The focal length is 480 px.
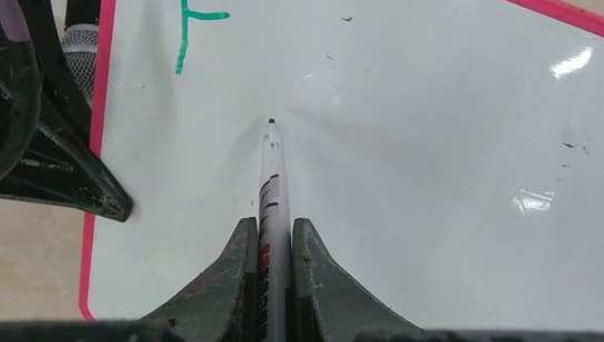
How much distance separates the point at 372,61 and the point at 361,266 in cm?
10.5

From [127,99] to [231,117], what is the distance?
1.97 inches

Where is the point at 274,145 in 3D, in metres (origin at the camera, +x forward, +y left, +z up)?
(0.188, 0.011, 0.010)

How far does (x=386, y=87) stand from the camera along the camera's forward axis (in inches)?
7.68

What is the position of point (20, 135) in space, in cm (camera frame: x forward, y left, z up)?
(17.4, 10.4, 1.3)

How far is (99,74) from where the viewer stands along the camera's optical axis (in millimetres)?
216

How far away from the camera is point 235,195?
0.24 m

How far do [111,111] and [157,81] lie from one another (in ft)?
0.10

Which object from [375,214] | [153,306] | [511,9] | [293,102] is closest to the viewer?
[511,9]

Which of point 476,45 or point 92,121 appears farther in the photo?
point 92,121

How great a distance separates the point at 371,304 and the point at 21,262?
0.33 m

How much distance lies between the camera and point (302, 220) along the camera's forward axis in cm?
13.0

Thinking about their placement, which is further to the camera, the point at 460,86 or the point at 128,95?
the point at 128,95

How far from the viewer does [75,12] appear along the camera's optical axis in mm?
340

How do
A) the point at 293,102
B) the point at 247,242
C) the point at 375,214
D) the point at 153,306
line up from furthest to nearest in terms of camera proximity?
1. the point at 153,306
2. the point at 375,214
3. the point at 293,102
4. the point at 247,242

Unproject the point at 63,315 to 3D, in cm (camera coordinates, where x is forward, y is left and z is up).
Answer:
(33.0, 16.6, -10.1)

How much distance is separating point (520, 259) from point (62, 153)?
0.725 feet

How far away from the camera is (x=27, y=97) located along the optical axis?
0.534 feet

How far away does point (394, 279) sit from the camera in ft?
0.80

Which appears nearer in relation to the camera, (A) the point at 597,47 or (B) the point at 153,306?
(A) the point at 597,47

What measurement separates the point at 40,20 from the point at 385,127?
6.70 inches

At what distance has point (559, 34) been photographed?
173 millimetres

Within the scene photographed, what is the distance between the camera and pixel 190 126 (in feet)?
0.73
